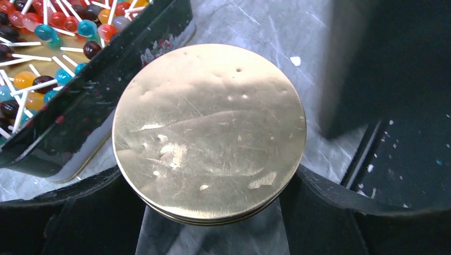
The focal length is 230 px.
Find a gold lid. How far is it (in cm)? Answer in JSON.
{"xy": [209, 124], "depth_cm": 9.5}
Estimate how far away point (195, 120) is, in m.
0.096
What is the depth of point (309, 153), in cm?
15.8
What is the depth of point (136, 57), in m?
0.152
